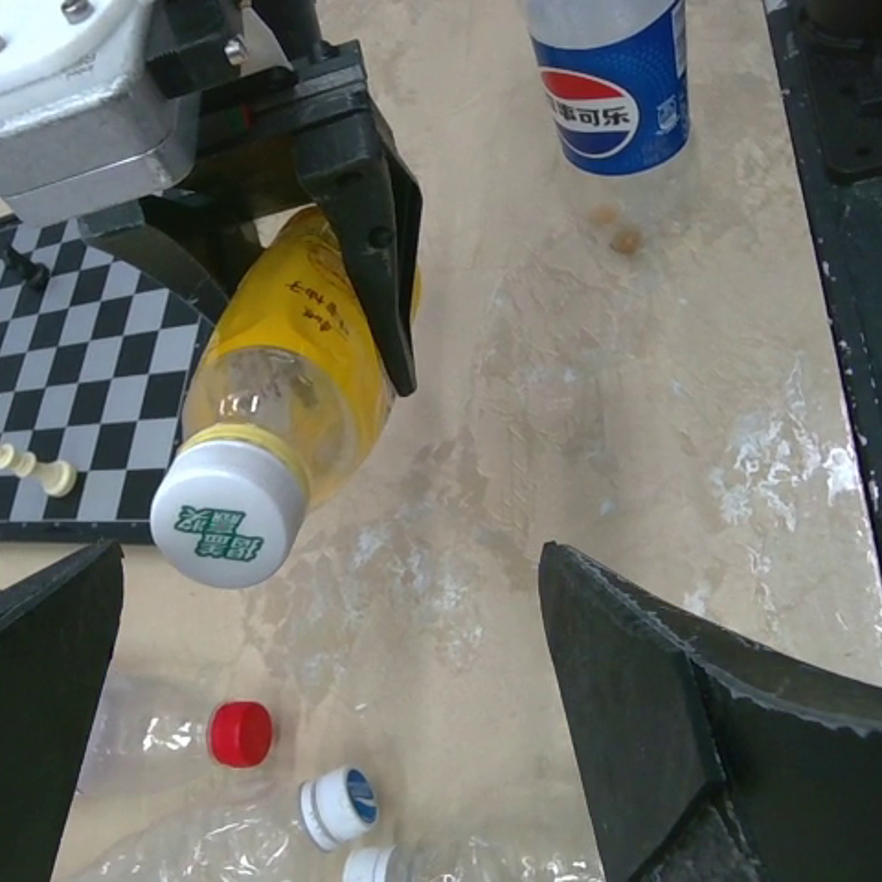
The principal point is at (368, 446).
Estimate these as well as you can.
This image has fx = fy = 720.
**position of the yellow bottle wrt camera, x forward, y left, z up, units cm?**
(17.5, 1.9, 1.1)

